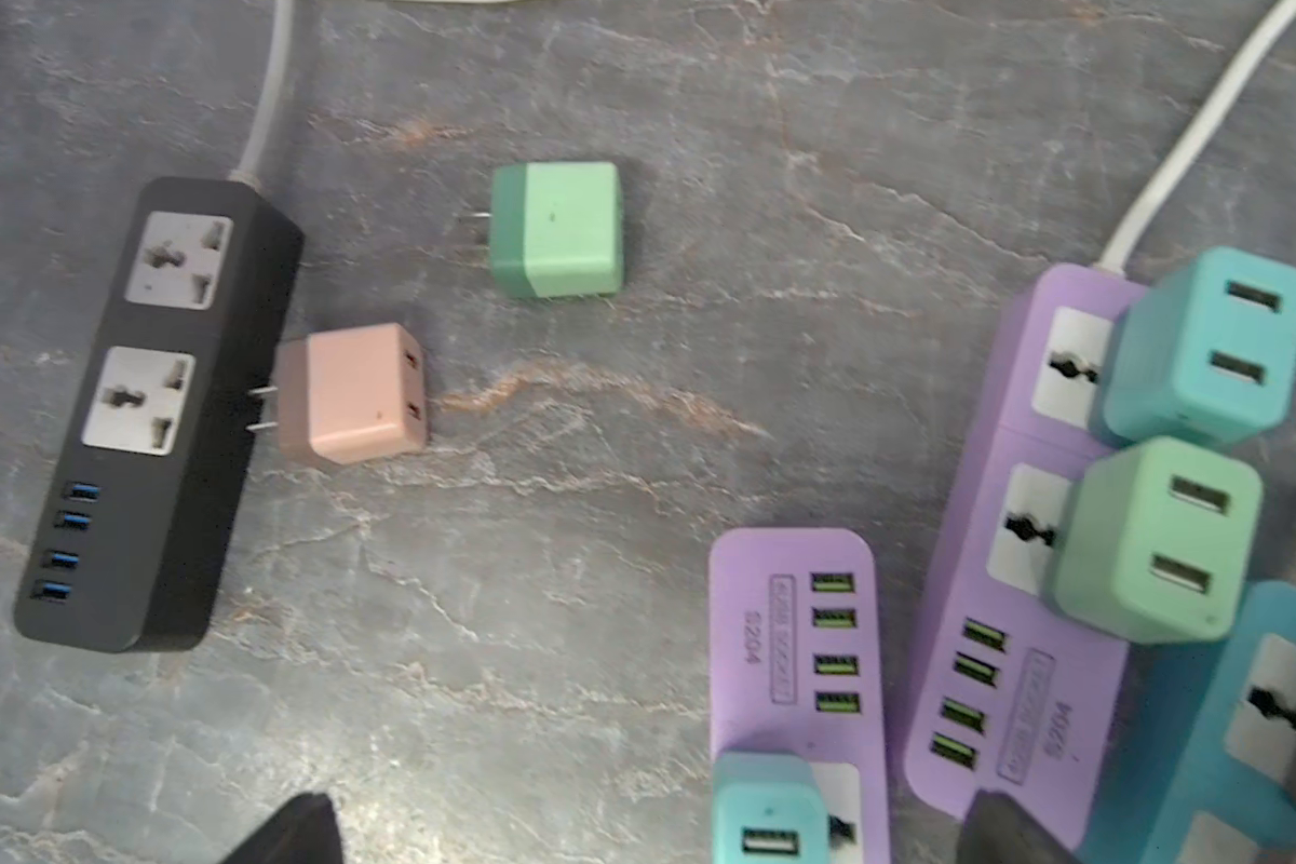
To reach the power strip @ (149, 477), the teal plug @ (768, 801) would have to move horizontally in the image, toward the left.
toward the power strip @ (149, 477), the camera-relative depth direction for the teal plug: farther
Measured against the purple socket strip @ (790, 581), the power strip @ (149, 477) falls to the left in the image.
Along the image's vertical axis, the power strip @ (149, 477) is displaced from the teal plug in this direction: up.
Sliding the purple socket strip @ (790, 581) over to the teal plug would move it in the image in this vertical direction: down.
